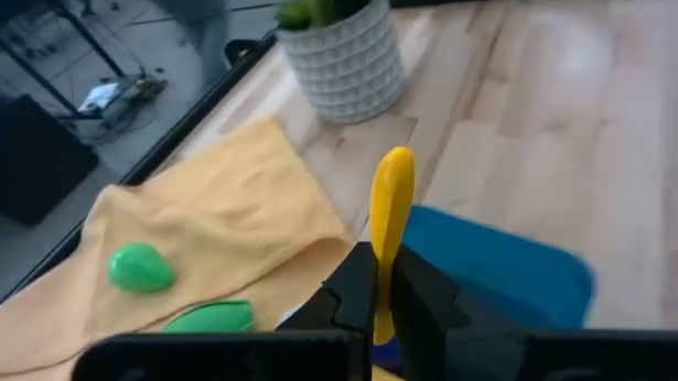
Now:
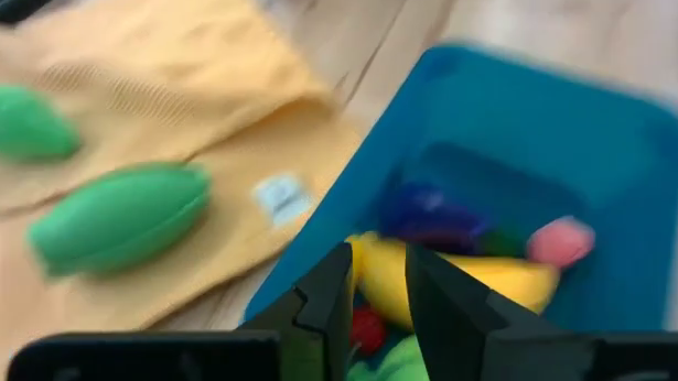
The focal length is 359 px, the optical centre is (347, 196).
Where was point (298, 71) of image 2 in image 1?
[323, 209]
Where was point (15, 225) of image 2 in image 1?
hidden
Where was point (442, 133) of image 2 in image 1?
[434, 258]
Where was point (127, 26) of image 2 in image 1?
[208, 178]
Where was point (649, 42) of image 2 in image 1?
[633, 148]
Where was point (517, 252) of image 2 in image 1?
hidden
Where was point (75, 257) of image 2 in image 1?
hidden
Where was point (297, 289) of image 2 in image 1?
on the gripper
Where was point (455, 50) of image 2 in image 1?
[420, 206]
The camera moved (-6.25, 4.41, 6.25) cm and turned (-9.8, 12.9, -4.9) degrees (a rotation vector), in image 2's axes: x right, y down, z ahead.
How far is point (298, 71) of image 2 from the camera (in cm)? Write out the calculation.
Match in image 1: (323, 209)
Lens distortion: small
Corrected for the turn = (323, 209) rotated by (9.8, -12.9, 4.9) degrees = (240, 141)
Disparity in y = 141 - 71 = 70 px
Pixels from centre = 141 - 196 = -55 px
Depth = (focal length * move down - pixels from centre * move ahead) / disparity = (359 * 4.41 - (-55) * 6.25) / 70 = (1583.19 - (-343.75)) / 70 = 1926.94 / 70 = 27.5 cm
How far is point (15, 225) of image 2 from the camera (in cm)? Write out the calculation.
Match in image 1: hidden, so can't triangulate
Depth by eye ≈ 22.1 cm
